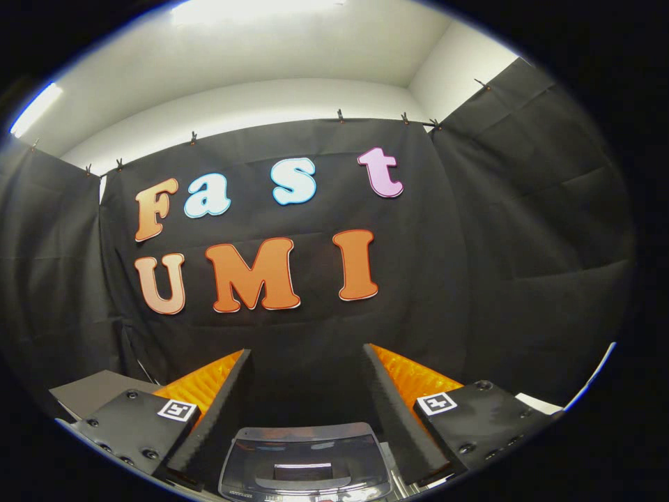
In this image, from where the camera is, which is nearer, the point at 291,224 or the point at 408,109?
the point at 291,224

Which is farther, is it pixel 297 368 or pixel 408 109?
pixel 408 109

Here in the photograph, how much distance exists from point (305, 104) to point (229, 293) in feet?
4.394

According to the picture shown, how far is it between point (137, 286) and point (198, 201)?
0.600 m

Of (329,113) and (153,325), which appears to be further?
(329,113)

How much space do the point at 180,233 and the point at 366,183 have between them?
889mm

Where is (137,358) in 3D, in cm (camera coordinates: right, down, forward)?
(-105.7, 69.6, 71.5)

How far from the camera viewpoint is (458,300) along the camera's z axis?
2.903 feet

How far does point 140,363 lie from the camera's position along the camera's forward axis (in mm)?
710

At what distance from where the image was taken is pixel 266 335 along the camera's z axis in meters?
0.839

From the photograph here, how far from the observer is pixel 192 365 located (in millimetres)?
783

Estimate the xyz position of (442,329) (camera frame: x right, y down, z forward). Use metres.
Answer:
(0.506, 0.401, 0.878)

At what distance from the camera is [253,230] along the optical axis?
0.893 m

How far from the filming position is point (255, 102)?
107.7cm

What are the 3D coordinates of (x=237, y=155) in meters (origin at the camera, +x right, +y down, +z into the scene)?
(-0.465, -0.552, 0.942)

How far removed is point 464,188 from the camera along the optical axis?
2.846 feet

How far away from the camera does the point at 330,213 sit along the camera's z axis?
0.932m

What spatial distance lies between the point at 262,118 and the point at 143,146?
0.831m

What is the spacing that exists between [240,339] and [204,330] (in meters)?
0.174

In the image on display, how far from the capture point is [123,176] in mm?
800

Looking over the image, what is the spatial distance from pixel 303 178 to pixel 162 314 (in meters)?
0.997
